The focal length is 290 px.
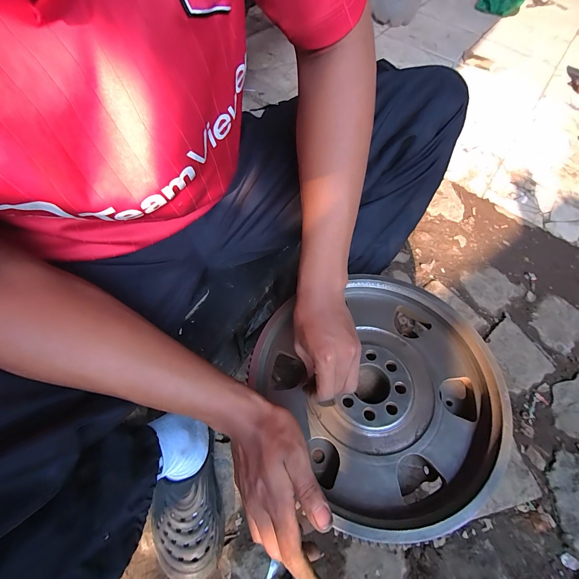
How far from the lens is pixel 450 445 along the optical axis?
350 millimetres

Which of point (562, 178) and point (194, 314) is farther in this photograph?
point (562, 178)

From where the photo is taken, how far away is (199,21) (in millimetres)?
173

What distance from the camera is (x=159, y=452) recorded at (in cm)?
41.8

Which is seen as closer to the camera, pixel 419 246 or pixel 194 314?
pixel 194 314

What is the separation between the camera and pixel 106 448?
34.1 cm

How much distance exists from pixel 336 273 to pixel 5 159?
0.283 meters

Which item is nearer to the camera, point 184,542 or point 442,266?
point 184,542

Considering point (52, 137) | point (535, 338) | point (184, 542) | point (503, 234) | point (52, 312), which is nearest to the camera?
point (52, 137)

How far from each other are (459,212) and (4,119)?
1.018 metres

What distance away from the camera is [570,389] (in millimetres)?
669

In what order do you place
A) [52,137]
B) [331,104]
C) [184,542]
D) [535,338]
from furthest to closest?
1. [535,338]
2. [184,542]
3. [331,104]
4. [52,137]

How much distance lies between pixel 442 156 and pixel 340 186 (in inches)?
10.60

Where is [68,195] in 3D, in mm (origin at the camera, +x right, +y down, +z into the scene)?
(-147, -62, 196)

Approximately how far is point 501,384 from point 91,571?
487 millimetres

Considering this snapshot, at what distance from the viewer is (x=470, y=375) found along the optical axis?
1.273 feet

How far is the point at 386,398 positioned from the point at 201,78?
0.379m

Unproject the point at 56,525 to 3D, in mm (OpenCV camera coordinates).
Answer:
(-200, 202, 253)

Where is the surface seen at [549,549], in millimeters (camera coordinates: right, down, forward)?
(465, 465, 528)

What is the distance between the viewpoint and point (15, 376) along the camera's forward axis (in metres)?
0.236

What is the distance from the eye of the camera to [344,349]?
0.315m

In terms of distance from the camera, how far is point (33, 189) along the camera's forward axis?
0.182m

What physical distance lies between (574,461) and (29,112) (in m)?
0.938
